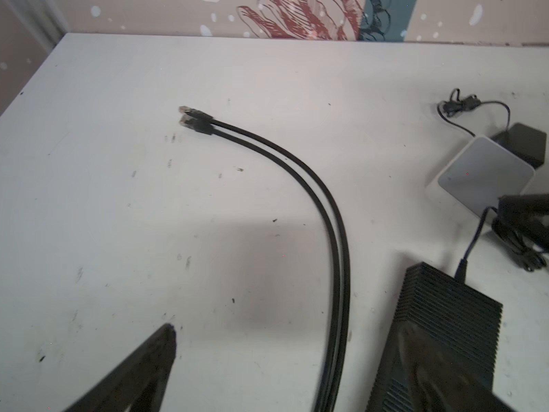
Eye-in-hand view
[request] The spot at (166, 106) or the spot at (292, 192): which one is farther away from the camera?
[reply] I'd go with the spot at (166, 106).
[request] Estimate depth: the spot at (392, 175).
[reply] About 26.5 centimeters from the camera.
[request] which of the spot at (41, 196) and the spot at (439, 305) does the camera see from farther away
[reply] The spot at (41, 196) lies farther out.
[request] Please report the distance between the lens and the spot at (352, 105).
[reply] 31.8 centimeters.
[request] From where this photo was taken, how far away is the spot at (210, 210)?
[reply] It's 25.2 centimeters away.
